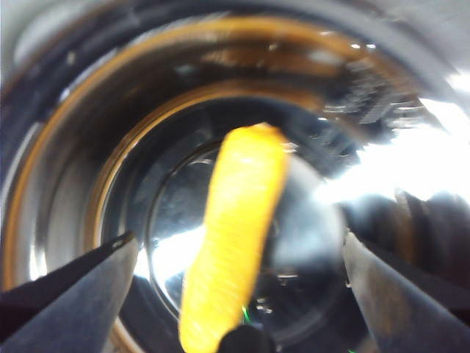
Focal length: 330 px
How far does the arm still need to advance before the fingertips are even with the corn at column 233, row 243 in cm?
Something like 3.3 cm.

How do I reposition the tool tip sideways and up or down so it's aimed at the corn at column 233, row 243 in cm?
Move 0.3 cm to the left and 2.3 cm down to align with the corn at column 233, row 243.

